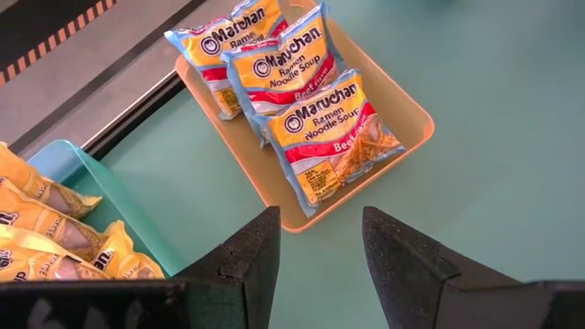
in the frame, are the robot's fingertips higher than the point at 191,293 yes
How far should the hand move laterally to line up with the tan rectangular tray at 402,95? right: 102 mm
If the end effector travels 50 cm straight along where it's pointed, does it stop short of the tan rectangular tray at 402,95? no
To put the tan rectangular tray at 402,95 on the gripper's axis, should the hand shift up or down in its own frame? up
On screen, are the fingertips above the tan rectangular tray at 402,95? no
